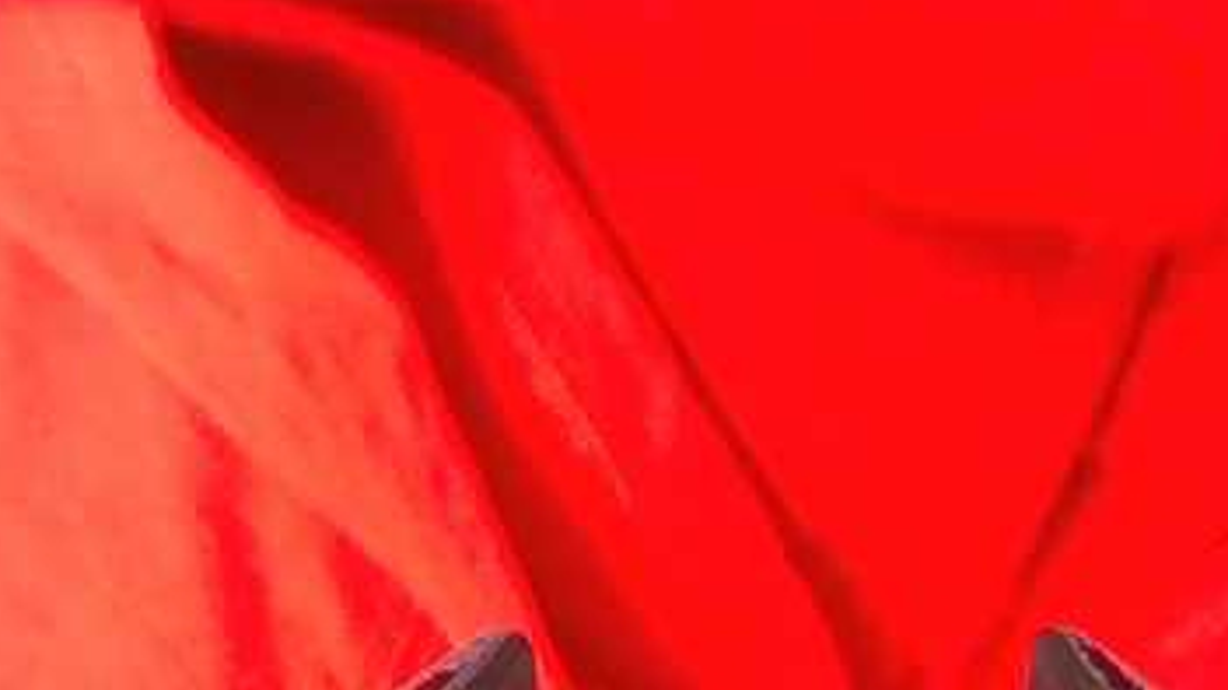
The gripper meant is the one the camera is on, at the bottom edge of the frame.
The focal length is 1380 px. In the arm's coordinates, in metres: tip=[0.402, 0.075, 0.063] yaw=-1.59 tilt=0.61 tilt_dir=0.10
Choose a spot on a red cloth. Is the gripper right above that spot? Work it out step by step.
Red cloth: pixel (736, 169)
Where the gripper would land: (805, 552)
Offset right in the picture ~ -0.009 m
Offset up in the picture ~ 0.051 m
Picture right, in the arm's axes = (cos(yaw), sin(yaw)) = (cos(-1.59), sin(-1.59)) = (-0.019, -1.000)
Picture up, in the arm's axes = (-sin(yaw), cos(yaw)) = (1.000, -0.019)
Move = offset right * picture right + offset up * picture up = -0.009 * (-0.019, -1.000) + 0.051 * (1.000, -0.019) = (0.051, 0.008) m
Goal = tip + move = (0.402, 0.075) + (0.051, 0.008) = (0.453, 0.083) m
Distance to move = sqrt(0.051**2 + 0.008**2) = 0.052 m
Lined up (within 0.02 m)? 0.052 >= 0.02, so no
